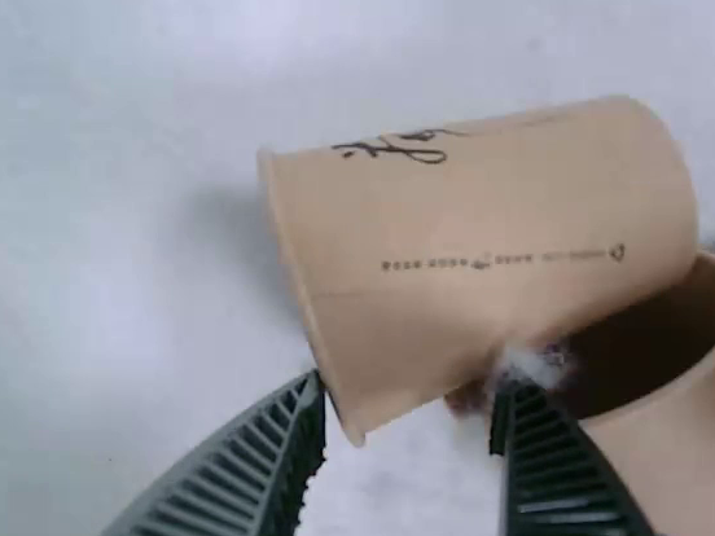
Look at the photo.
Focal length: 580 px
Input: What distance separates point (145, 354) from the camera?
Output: It's about 188 millimeters away.
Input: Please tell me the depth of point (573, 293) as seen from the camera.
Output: It's about 133 millimeters away.
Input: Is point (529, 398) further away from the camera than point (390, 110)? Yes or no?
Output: no
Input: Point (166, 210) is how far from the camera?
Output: About 181 millimeters.
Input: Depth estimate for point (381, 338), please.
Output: About 125 millimeters from the camera.
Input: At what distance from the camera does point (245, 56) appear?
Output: It's roughly 173 millimeters from the lens.
